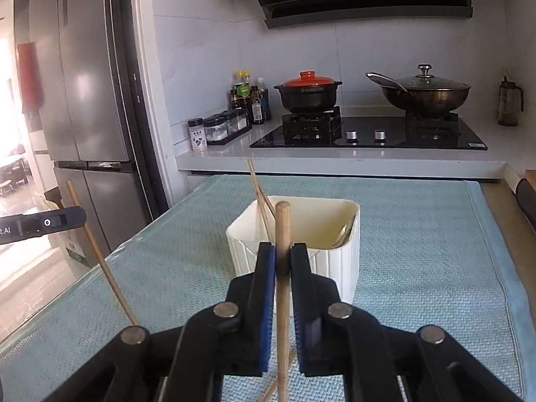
**Question:** How wide does the red-lidded pot at <308, 91> measure?
(A) 0.440 m (B) 0.205 m
**Answer:** B

**Question:** What's the as-the-crow-flies distance from the stove at <363, 136> to the wok at <424, 94>?
(A) 0.241 m (B) 0.159 m
**Answer:** A

**Question:** For this photo, is the wok at <424, 94> or the fridge at <85, 67> closer to the camera?
(A) the fridge (B) the wok
**Answer:** B

